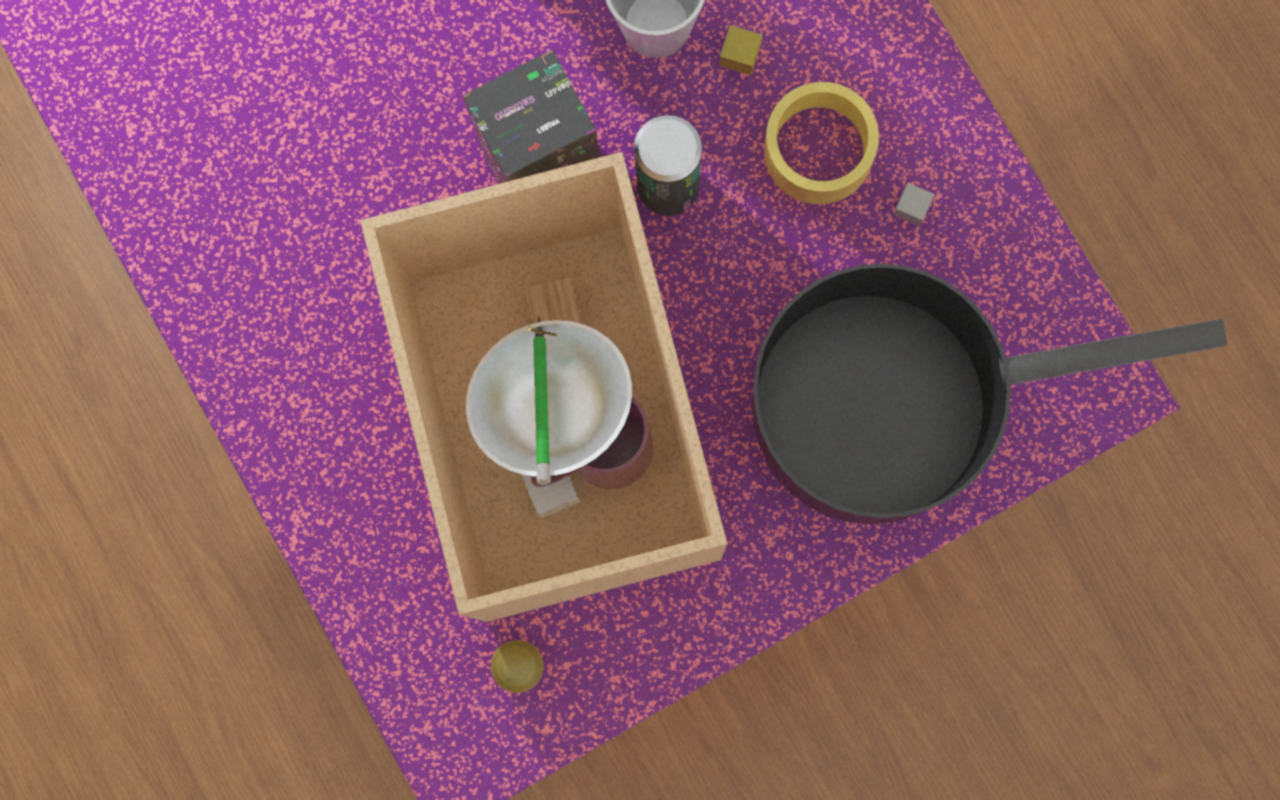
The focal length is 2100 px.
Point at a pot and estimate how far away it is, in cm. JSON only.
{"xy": [904, 389], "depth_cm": 175.0}
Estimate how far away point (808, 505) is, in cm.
173.1
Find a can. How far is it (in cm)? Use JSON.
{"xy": [668, 165], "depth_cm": 164.5}
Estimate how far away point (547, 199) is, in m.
1.607
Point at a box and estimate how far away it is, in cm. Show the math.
Pixel: (531, 121)
Edges: (483, 151), (579, 101)
Size in the image = sqrt((579 - 483)^2 + (151 - 101)^2) = 108 px
Physical size ≈ 8.1 cm
Depth = focal length * physical size / size in the image = 2100 * 8.1 / 108 = 157.5 cm
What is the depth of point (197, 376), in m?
1.766
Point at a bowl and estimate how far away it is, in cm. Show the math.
Pixel: (573, 398)
Edges: (467, 398), (630, 398)
Size in the image = 630 - 467 = 163 px
Physical size ≈ 12.8 cm
Depth = focal length * physical size / size in the image = 2100 * 12.8 / 163 = 164.9 cm
